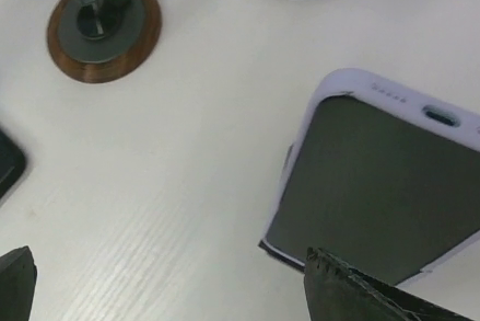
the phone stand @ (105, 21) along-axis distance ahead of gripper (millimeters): 250
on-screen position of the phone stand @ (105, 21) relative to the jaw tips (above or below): above
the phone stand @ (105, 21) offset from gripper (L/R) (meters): 0.049 to the left
